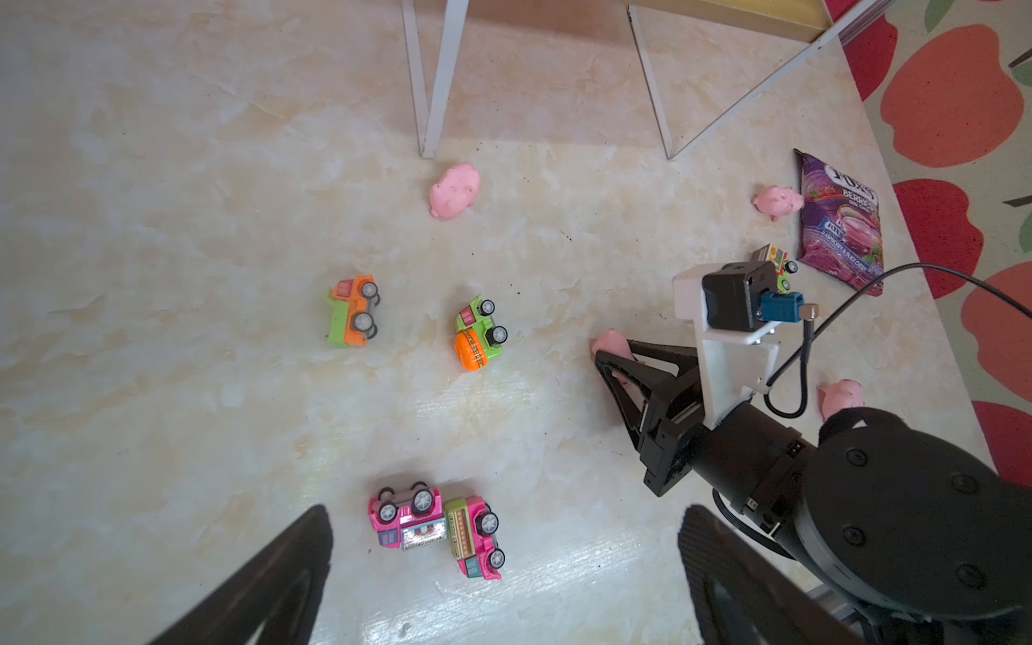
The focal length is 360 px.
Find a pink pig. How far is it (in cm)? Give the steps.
Pixel: (453, 193)
Endpoints: (430, 206), (479, 174)
Size in pixels = sqrt((479 - 430)^2 + (206 - 174)^2) = 59 px
Actual size ≈ 4.8 cm
Distance = focal length * actual size / size in pixels = 360 * 4.8 / 59 = 29.3 cm
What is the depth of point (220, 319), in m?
0.249
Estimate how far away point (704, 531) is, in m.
0.085
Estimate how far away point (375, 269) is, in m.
0.289
